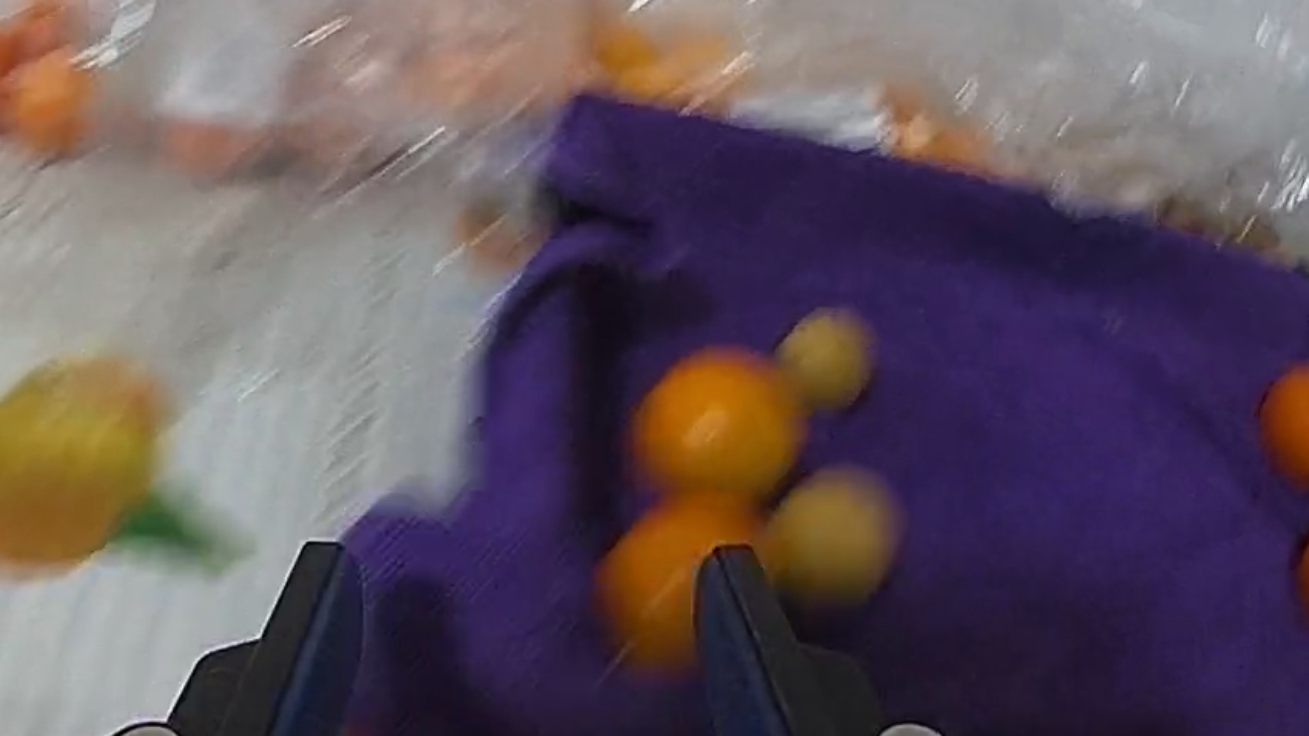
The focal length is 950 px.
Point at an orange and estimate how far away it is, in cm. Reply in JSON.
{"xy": [717, 423], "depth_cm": 19.3}
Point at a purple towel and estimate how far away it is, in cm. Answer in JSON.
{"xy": [1086, 604], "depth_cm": 19.7}
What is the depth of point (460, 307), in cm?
25.5
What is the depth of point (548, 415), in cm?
17.9
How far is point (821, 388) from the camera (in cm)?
23.0
